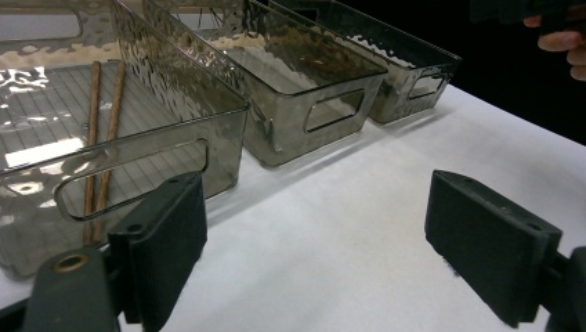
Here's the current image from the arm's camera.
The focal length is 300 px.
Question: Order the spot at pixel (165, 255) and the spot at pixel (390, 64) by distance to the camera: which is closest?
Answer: the spot at pixel (165, 255)

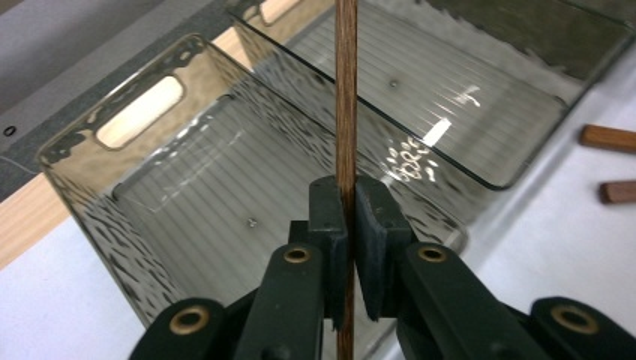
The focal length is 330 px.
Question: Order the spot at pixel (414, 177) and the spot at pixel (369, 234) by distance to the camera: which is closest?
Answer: the spot at pixel (369, 234)

